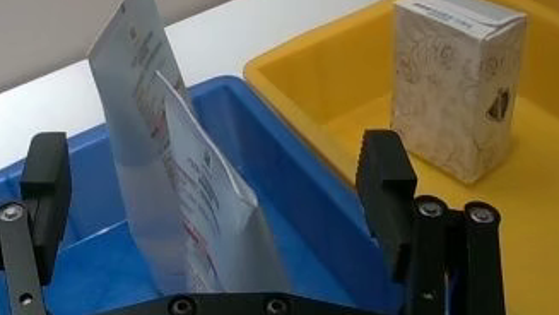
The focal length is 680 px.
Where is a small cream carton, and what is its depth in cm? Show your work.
Position in the image: (458, 81)
Endpoints: (391, 75), (517, 92)
Apparent span = √((517 - 391)² + (92 - 75)²) = 127 px
Actual span ≈ 6.8 cm
Distance = focal length × actual span / apparent span = 680 × 6.8 / 127 = 36.4 cm
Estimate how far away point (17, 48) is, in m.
0.56
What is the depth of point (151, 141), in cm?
26.1
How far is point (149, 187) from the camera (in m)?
0.27
